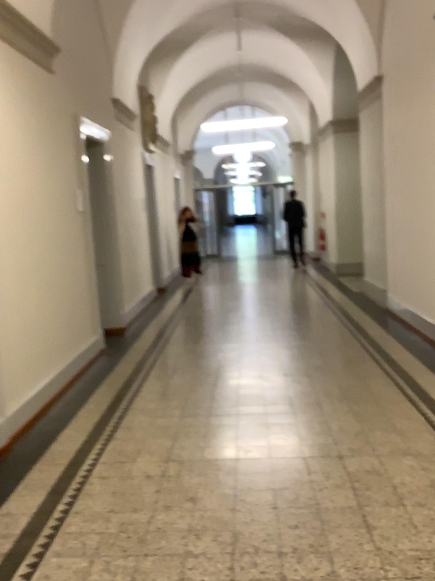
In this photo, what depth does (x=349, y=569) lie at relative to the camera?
8.32 ft

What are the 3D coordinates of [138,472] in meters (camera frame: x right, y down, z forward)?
(-0.44, 1.02, 3.54)

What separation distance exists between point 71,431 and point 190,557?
1.82 m

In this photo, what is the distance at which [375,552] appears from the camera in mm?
2653

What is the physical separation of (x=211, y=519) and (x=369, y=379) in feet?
8.04

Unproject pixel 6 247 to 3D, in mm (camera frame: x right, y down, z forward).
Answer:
(-1487, -304, 4382)

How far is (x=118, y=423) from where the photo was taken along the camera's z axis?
438 centimetres

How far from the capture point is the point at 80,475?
3.54 m

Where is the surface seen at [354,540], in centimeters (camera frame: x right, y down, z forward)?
(59, 107, 275)

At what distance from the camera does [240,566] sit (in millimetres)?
2582

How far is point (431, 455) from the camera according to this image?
360 centimetres

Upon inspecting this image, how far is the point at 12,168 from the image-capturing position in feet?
14.8

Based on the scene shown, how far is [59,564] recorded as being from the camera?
8.75ft

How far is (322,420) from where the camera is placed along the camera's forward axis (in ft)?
13.9
